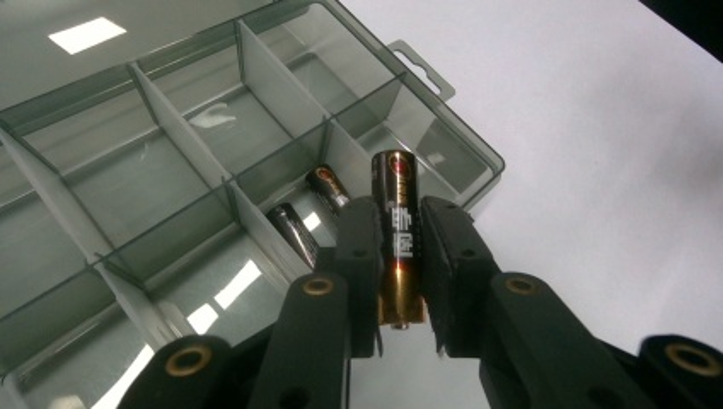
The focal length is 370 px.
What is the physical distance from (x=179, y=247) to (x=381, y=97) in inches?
4.31

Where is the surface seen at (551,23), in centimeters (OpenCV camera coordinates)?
(14.6, -14.0, 28.3)

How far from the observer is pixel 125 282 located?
0.128 meters

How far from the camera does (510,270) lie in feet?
0.627

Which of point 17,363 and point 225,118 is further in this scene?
point 225,118

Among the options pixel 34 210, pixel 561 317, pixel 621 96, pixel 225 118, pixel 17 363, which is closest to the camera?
pixel 561 317

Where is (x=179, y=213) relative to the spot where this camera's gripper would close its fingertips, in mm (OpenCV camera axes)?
(-71, -4, 11)

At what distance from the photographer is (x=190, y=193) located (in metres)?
0.169

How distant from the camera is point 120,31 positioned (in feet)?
0.636

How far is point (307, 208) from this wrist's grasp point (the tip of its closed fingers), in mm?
74

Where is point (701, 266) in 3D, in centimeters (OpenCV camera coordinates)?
(20.4, 3.7, 22.1)

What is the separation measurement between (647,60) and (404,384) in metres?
0.312

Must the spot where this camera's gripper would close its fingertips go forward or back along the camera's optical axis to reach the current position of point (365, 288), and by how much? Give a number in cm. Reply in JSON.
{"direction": "back", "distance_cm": 4.0}

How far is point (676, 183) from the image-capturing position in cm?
24.4

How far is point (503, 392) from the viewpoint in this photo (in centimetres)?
6.5

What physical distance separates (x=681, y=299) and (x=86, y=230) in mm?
294

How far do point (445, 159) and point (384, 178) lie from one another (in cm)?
10.6

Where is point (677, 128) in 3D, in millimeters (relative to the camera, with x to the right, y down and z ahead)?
(230, -55, 266)

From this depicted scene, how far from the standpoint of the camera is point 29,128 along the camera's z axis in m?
0.133

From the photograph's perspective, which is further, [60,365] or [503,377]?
[60,365]

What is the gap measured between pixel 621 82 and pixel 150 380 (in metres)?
0.335

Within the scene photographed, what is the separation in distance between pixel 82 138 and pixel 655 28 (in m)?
0.421

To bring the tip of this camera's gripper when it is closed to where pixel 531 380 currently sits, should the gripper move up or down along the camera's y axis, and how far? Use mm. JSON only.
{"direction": "down", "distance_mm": 17}

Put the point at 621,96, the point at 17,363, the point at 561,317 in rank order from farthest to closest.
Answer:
the point at 621,96 → the point at 17,363 → the point at 561,317

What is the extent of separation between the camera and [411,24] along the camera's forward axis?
24.9cm

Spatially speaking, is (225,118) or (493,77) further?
(493,77)

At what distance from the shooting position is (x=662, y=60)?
296mm
